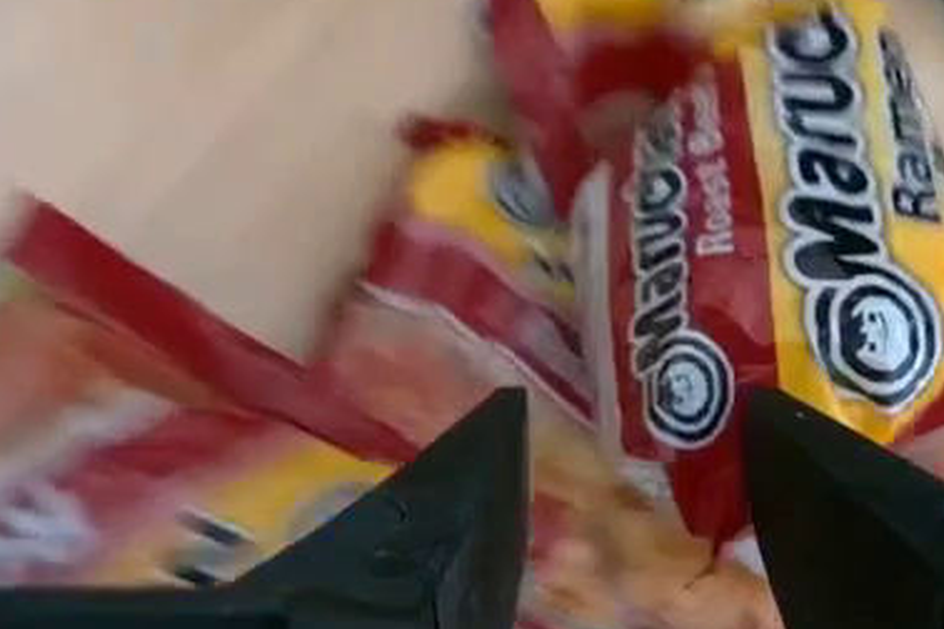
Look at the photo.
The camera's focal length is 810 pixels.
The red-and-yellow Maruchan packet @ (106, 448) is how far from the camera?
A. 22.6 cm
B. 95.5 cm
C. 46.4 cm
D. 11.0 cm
D
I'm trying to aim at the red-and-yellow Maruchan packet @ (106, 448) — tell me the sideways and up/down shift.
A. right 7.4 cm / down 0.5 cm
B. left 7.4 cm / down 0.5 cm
B
